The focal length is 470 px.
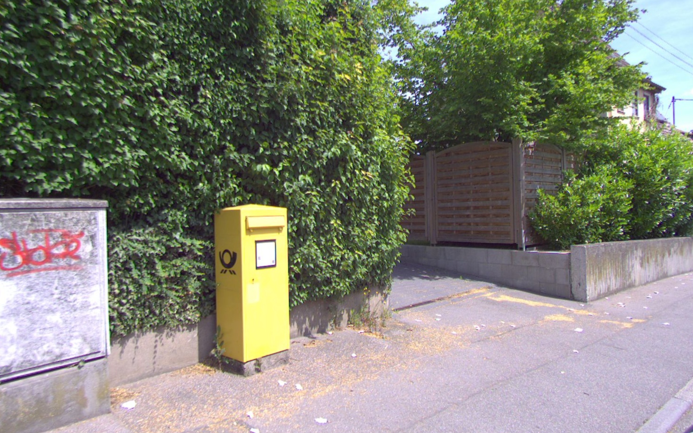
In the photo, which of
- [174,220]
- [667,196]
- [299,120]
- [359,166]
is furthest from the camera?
[667,196]

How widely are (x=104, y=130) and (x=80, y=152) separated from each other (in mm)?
218

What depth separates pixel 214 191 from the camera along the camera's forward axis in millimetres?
3938

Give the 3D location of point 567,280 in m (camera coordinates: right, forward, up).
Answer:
(3.65, 8.06, -1.02)

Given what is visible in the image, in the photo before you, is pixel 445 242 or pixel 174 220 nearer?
pixel 174 220

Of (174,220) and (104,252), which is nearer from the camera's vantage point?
(104,252)

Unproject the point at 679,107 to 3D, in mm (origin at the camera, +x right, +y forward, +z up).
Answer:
(23494, 34838, 7477)

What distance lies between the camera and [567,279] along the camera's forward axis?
8.07 m

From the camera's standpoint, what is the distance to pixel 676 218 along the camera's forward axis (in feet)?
37.2

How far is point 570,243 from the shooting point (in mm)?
9076

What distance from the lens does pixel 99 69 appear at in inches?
118

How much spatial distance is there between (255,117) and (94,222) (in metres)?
1.53

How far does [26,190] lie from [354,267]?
3.24m

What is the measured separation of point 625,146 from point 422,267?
594 centimetres

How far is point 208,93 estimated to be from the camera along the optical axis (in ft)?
12.1

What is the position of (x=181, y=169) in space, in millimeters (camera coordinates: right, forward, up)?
(-1311, 3613, 361)

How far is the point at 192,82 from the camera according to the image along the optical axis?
359 cm

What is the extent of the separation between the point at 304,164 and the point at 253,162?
1.74ft

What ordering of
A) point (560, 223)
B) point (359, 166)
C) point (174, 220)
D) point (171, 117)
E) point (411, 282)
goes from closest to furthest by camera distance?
point (171, 117)
point (174, 220)
point (359, 166)
point (411, 282)
point (560, 223)

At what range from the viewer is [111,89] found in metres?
3.07

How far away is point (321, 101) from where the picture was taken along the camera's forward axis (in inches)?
180

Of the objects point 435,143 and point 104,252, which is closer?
point 104,252

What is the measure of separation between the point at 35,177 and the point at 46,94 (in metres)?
0.51
